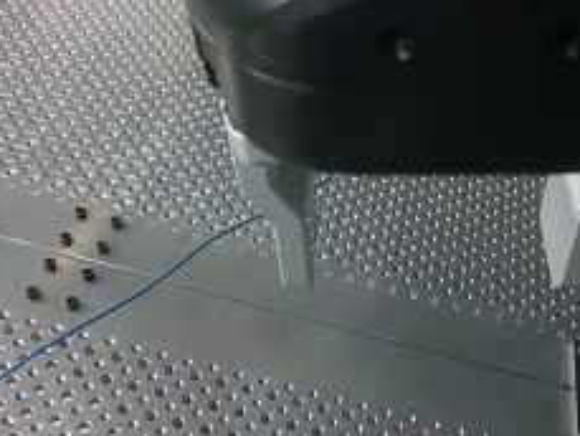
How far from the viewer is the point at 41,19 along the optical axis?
0.861 metres

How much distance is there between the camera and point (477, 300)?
68.5cm

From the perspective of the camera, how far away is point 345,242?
70.9 cm

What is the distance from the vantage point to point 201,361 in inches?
23.68

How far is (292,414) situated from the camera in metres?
0.581

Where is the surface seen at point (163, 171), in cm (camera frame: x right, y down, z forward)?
(-11.7, -4.3, 73.5)

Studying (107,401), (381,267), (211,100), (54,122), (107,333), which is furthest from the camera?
(211,100)

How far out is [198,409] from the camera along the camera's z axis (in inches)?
22.56

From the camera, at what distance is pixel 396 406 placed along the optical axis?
59.8 centimetres

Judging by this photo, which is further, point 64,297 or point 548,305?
point 548,305

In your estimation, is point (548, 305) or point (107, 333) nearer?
point (107, 333)

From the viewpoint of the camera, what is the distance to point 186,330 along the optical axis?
2.030 feet

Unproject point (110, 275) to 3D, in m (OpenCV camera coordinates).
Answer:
(-0.145, 0.047, 0.645)

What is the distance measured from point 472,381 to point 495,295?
101mm

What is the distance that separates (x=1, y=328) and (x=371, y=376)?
0.924 ft

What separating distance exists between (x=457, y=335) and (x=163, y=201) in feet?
0.944

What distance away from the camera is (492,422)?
23.67 inches

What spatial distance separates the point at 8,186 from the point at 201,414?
273 millimetres

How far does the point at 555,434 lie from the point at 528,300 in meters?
0.136

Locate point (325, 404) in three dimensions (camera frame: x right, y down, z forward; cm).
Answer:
(2.7, 14.4, 59.1)

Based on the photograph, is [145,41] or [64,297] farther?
[145,41]

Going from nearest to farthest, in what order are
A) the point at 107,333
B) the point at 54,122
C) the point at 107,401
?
the point at 107,401
the point at 107,333
the point at 54,122

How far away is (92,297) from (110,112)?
0.736 ft
